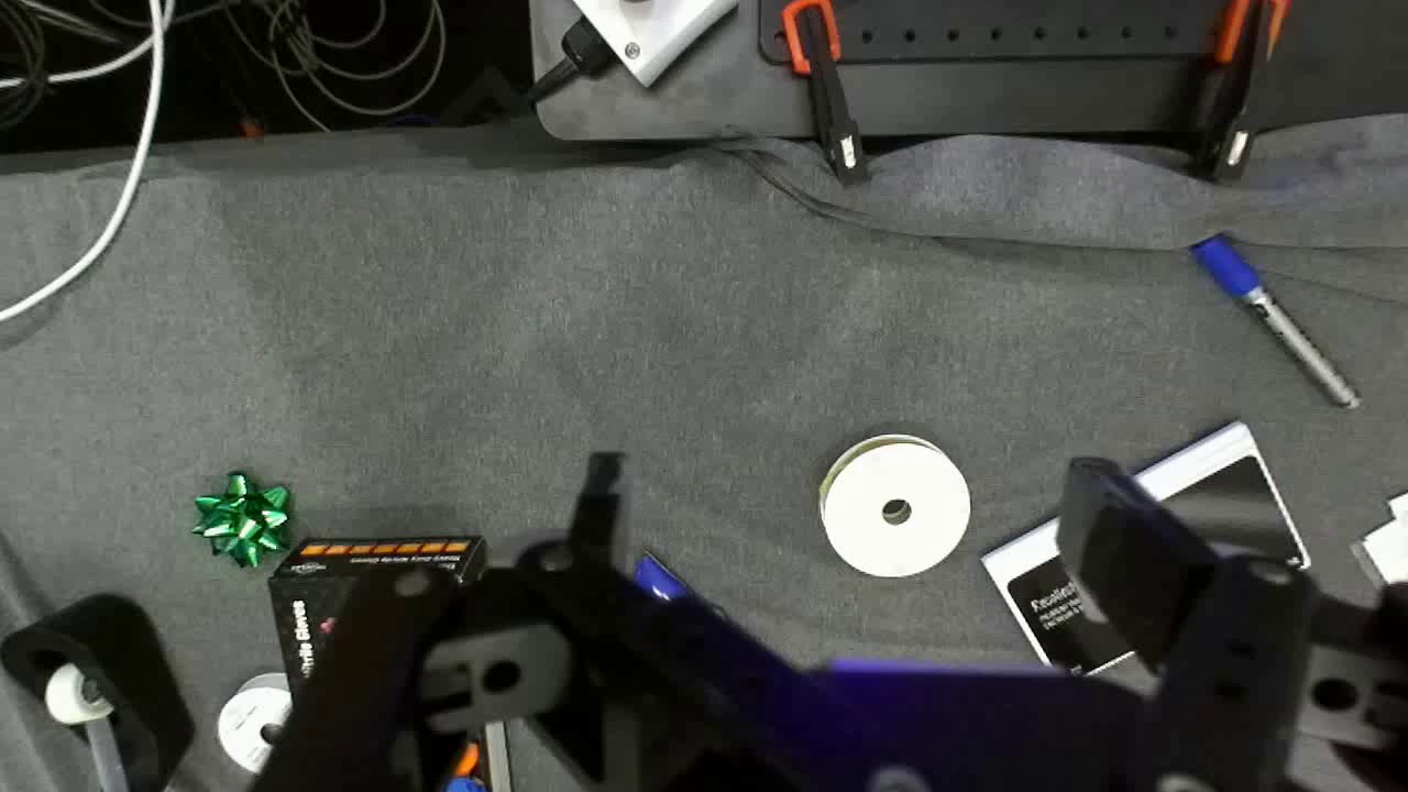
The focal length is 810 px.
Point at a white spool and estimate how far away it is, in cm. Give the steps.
Location: (897, 507)
Edge pixels: (834, 546), (954, 466)
Size in the image = √((954 - 834)² + (546 - 466)²) = 144 px
Physical size ≈ 10.0 cm
Depth = focal length × physical size / size in the image = 810 × 10.0 / 144 = 56.2 cm
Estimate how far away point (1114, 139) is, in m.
0.53
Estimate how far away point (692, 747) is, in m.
0.09
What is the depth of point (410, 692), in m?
0.09
